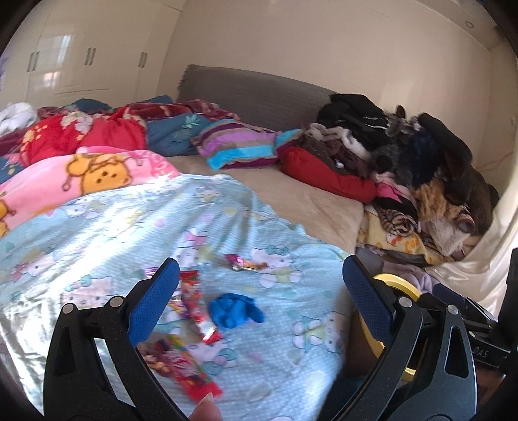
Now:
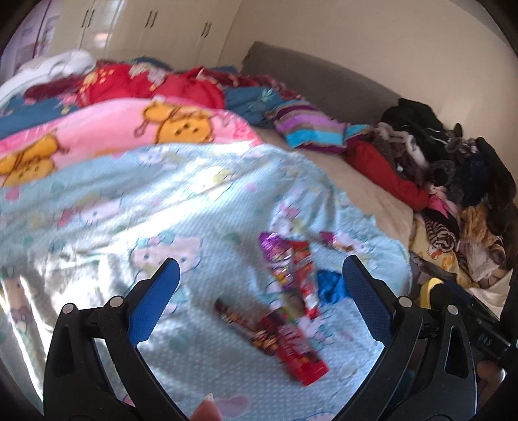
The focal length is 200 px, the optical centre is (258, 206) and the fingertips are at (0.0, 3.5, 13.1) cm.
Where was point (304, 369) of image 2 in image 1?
[192, 390]
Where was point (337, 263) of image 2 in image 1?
[247, 284]
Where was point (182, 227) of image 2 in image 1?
[97, 270]
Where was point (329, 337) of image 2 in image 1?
[231, 361]
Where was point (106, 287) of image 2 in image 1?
[47, 323]
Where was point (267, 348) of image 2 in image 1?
[160, 370]
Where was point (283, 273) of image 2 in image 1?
[176, 303]
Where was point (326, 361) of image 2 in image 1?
[226, 384]
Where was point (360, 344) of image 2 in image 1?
[273, 365]
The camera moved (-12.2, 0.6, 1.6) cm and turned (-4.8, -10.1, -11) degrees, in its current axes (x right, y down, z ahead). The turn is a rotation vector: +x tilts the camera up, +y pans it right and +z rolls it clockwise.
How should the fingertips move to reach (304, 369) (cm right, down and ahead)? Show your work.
Match in image 1: (192, 390)
Lens distortion: too large to triangulate
Depth ≈ 14.3 cm
Right of the camera ≈ 4.5 cm
Down from the camera ≈ 15.9 cm
Offset = (right, down, depth) − fingertips = (4.5, 15.9, 14.3) − (0.0, 3.5, 13.1) = (4.5, 12.4, 1.2) cm
Is that point where the fingertips would close? no
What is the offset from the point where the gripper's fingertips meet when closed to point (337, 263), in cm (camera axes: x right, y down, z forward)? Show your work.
Match in image 1: (247, 284)
Lens distortion: too large to triangulate
Depth ≈ 32.0 cm
Right of the camera ≈ 13.7 cm
Down from the camera ≈ 10.0 cm
Offset = (right, down, depth) − fingertips = (13.7, 10.0, 32.0) − (0.0, 3.5, 13.1) = (13.7, 6.5, 18.9) cm
Is that point where the fingertips would close? no
